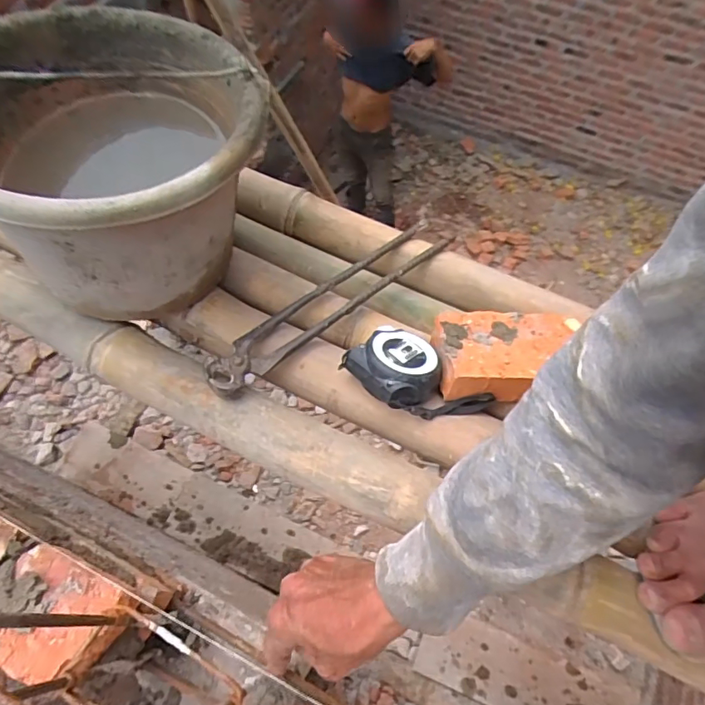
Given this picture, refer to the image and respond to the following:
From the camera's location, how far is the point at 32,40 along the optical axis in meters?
0.469

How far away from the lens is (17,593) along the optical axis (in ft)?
1.211

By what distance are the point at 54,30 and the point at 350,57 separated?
2.301 metres

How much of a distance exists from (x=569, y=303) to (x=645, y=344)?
305 mm

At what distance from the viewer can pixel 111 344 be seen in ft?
1.607

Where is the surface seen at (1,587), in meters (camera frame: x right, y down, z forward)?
(-0.264, 0.176, 0.373)

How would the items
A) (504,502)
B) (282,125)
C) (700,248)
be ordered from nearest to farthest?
(700,248) → (504,502) → (282,125)

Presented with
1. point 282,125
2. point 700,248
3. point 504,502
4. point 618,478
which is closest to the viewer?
point 700,248

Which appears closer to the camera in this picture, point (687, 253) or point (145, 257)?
point (687, 253)

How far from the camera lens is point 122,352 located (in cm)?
48.7

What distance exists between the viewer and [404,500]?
0.434 metres

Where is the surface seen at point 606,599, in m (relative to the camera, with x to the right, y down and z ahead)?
(0.206, 0.200, 0.403)

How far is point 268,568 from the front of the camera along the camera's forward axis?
8.830ft

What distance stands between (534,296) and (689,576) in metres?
0.296

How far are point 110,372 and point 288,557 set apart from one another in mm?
2508

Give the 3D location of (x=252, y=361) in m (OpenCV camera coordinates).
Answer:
(-0.097, 0.008, 0.480)

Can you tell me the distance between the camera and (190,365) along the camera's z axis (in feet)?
1.618

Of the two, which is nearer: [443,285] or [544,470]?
[544,470]

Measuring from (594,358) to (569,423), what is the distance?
0.041 meters

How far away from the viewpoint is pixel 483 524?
0.326 meters

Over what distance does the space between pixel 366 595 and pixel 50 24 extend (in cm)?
58.9

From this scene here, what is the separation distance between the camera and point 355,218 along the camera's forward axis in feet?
1.971

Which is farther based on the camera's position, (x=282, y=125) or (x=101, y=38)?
(x=282, y=125)
